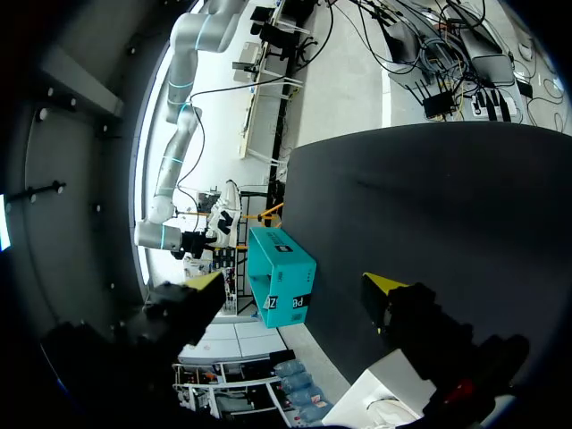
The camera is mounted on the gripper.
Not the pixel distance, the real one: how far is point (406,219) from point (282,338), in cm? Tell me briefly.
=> Around 338.8 cm, point to point.
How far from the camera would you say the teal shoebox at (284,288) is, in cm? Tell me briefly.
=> About 58.4 cm from the camera.
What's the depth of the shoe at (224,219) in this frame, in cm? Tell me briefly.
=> Roughly 71.1 cm.
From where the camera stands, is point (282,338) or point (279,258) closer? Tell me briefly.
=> point (279,258)
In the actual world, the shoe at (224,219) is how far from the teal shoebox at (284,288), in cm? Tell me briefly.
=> roughly 35.0 cm
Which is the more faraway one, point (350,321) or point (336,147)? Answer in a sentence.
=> Point (336,147) is further.
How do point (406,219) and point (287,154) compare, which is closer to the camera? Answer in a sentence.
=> Pretty sure it's point (406,219).
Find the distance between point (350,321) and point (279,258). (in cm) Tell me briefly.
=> Approximately 30.2 cm.
